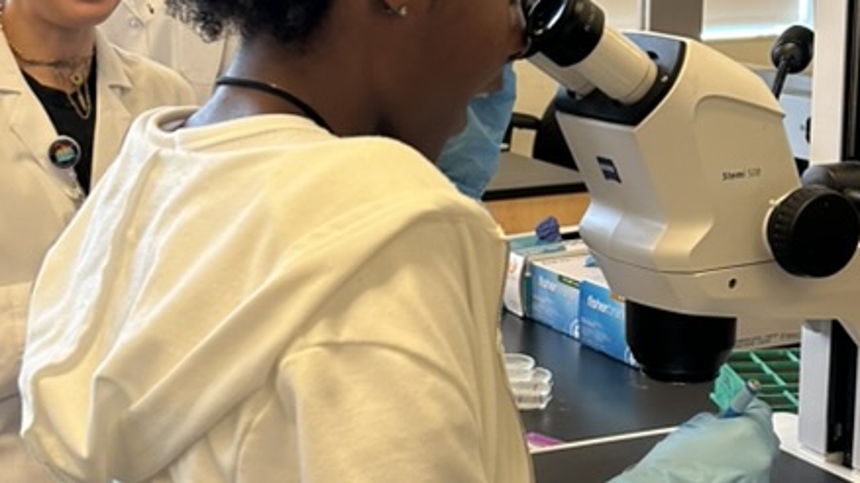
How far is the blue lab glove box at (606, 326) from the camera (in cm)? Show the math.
Endpoints: (599, 277), (615, 361)
Actual size ≈ 9.4 cm
Apparent size = √((615 - 599)² + (361 - 277)²) = 86 px
Focal length ≈ 1400 px
Depth = focal length · actual size / apparent size = 1400 · 9.4 / 86 = 153.0 cm
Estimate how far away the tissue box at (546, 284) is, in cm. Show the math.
Endpoints: (571, 240), (571, 339)
Actual size ≈ 11.7 cm
Apparent size = 339 - 240 = 99 px
Depth = focal length · actual size / apparent size = 1400 · 11.7 / 99 = 165.5 cm
